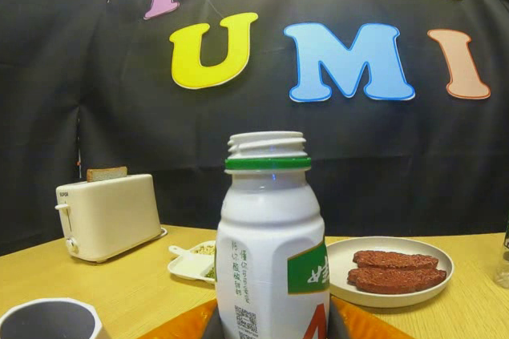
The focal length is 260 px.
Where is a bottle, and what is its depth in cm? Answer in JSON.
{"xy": [270, 240], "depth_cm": 9.6}
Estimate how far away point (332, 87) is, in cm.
63.5
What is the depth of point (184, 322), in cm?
11.1
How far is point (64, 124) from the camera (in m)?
0.764
